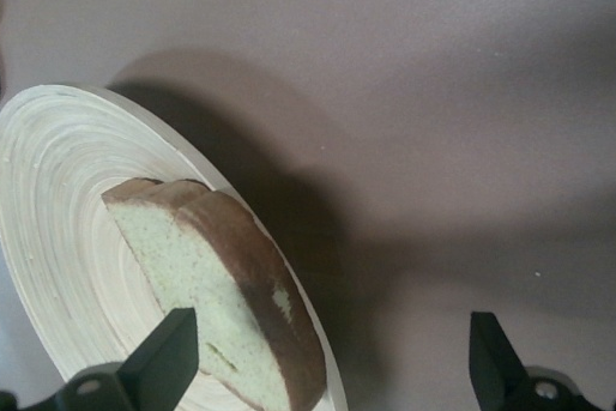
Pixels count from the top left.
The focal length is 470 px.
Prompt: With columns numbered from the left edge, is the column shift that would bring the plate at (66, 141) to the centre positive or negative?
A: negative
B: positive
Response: B

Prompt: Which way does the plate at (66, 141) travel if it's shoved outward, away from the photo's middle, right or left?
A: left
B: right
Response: A

